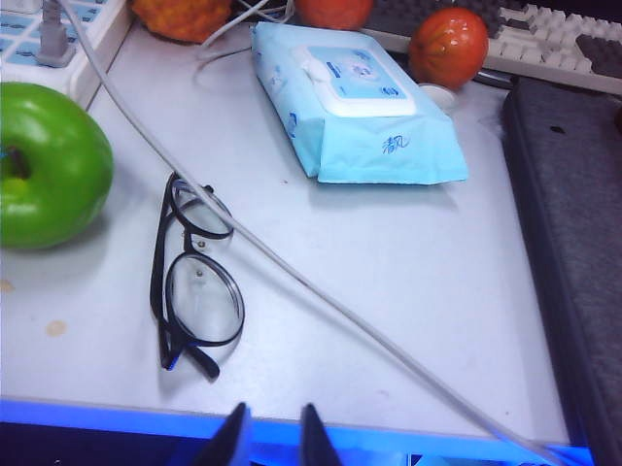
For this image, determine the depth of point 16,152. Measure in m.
Approximately 0.201 m.
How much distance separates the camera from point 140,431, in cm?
Looks like 18.1 cm.
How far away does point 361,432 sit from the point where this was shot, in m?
About 0.197 m from the camera.
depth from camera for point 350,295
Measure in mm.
I'd estimate 257 mm.
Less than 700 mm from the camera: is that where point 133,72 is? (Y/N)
Y.
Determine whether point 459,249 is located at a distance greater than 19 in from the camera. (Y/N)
N.
